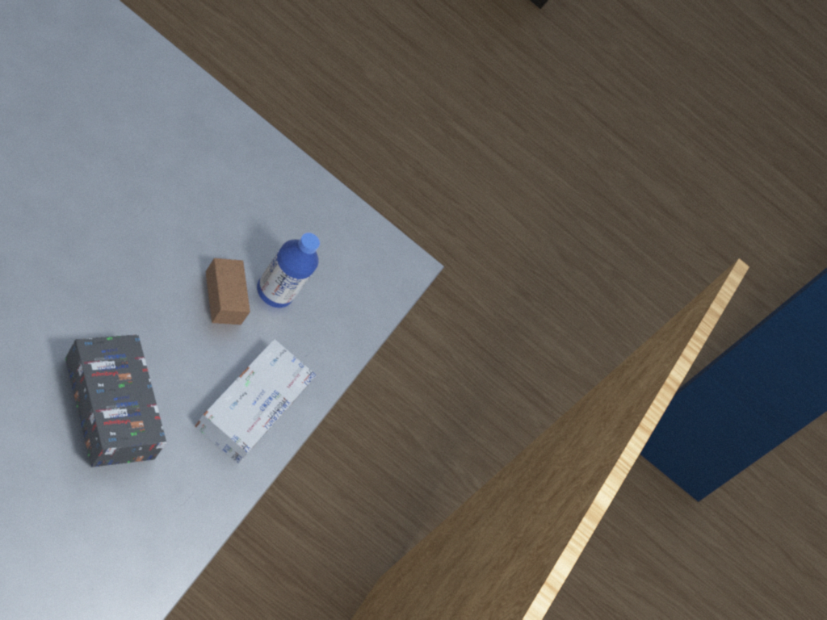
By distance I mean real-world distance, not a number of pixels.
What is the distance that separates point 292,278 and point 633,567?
1.609 m

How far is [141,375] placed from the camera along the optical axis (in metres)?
2.336

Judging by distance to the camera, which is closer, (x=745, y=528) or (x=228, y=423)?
(x=228, y=423)

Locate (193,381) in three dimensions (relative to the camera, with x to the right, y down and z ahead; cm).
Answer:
(-33.2, 10.8, 244.0)

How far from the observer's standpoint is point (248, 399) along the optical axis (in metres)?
2.416

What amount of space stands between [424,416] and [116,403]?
5.004ft

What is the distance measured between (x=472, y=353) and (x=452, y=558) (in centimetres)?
115.5

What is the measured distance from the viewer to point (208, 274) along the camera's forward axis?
2532 mm

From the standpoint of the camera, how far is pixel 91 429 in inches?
89.99

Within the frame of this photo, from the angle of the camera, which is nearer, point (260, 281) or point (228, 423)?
point (228, 423)

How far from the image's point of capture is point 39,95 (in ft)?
8.461

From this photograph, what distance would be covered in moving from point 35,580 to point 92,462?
19.3cm

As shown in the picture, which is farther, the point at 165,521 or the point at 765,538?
the point at 765,538

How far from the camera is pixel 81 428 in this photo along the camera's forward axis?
2.322 m

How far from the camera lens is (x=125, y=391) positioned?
2.313m

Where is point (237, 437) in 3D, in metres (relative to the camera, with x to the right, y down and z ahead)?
(-0.258, 0.187, 2.376)

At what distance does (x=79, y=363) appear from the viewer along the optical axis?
231.2 cm
